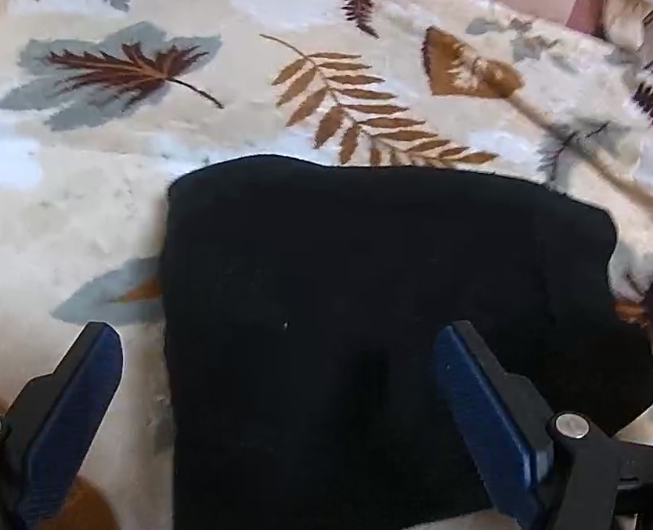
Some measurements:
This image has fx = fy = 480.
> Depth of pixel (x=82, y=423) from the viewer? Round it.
9 cm.
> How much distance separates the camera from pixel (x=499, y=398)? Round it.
9 cm.
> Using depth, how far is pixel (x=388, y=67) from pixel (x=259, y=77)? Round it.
12 cm.
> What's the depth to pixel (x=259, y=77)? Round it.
32 cm.
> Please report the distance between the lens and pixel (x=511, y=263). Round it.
19 cm.
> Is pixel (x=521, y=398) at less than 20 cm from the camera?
Yes.
